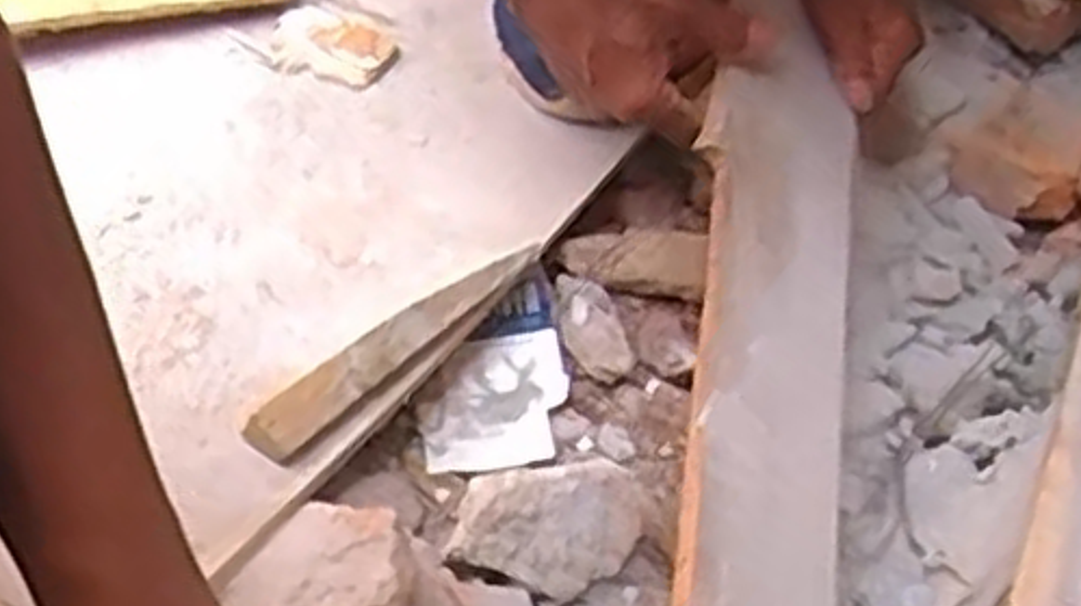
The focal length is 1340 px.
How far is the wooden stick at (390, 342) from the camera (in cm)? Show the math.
Opposite edges: (264, 456), (534, 246)
Actual span ~ 17.0 cm
Span in the image = sqrt((534 - 264)**2 + (456 - 246)**2) = 342 px
Depth = focal length * actual span / span in the image = 1340 * 17.0 / 342 = 66.6 cm
